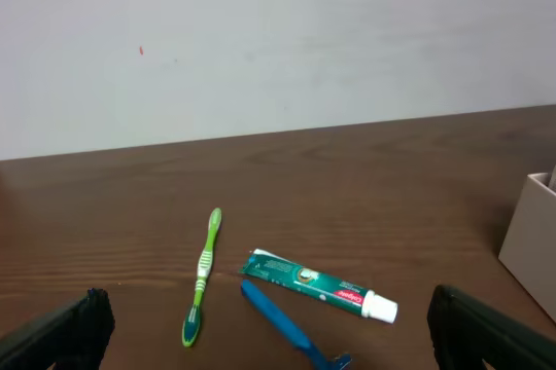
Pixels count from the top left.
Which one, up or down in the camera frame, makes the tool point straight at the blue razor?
down

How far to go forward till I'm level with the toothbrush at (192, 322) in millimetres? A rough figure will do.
126 mm

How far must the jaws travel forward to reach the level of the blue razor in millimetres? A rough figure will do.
136 mm

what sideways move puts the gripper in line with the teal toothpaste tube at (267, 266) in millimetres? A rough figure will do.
right 5 mm

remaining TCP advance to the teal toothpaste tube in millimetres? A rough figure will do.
179 mm

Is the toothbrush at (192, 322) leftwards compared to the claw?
yes

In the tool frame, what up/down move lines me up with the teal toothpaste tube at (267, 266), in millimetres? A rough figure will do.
down 135 mm

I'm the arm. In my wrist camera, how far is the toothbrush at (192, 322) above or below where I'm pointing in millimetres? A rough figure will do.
down 150 mm

